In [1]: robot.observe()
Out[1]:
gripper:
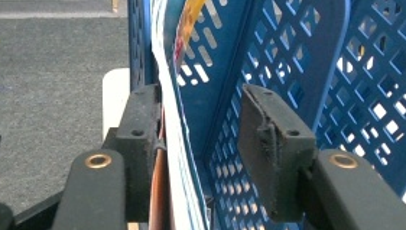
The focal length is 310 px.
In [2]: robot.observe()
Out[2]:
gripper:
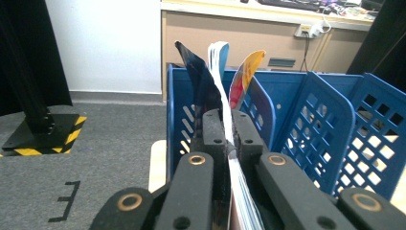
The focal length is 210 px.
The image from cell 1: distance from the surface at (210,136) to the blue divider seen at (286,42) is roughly 16.7 centimeters
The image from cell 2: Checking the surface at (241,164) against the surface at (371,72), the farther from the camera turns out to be the surface at (371,72).
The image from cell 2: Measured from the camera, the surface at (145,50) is 141.0 centimeters away.
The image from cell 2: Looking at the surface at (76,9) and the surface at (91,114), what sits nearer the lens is the surface at (76,9).
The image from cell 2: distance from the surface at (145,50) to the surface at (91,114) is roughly 58.7 centimeters
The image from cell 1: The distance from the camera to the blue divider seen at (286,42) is 18.5 centimeters.
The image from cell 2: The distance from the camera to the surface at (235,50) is 151.6 centimeters.
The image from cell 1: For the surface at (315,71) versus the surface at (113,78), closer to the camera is the surface at (315,71).
